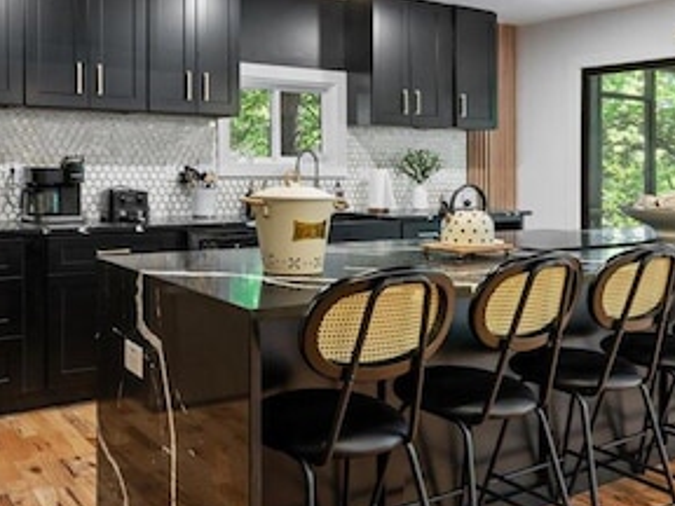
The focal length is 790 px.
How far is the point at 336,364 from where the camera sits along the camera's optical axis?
185 centimetres

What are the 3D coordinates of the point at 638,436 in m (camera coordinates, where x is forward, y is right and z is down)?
(3.38, 1.21, 0.73)

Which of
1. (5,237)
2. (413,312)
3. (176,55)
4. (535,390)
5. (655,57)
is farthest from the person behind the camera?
(655,57)

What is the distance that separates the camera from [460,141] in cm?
663

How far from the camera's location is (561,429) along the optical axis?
3.14 m

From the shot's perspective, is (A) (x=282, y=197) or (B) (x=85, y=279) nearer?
(A) (x=282, y=197)

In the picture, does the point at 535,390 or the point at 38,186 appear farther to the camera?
the point at 38,186

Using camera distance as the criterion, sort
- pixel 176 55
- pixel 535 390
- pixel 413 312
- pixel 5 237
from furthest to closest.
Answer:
pixel 176 55 > pixel 5 237 > pixel 535 390 > pixel 413 312

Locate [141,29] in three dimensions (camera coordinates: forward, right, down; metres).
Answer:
(4.41, -1.14, -1.30)

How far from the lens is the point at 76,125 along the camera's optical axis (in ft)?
15.0

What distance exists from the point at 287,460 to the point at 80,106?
274 cm

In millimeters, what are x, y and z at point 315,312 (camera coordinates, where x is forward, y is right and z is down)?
(1766, -53, 128)

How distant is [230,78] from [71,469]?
2.51 m

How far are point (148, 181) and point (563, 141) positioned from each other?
11.5ft

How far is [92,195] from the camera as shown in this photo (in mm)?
4689

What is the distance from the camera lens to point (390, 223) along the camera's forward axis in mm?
5403

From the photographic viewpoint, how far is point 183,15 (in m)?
4.58

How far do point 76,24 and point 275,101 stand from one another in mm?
1675

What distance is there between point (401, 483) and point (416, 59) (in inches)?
152

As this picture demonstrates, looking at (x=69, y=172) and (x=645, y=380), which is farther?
(x=69, y=172)

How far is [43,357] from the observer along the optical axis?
13.3ft

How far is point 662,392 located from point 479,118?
3315 millimetres

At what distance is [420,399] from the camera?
2.13 metres
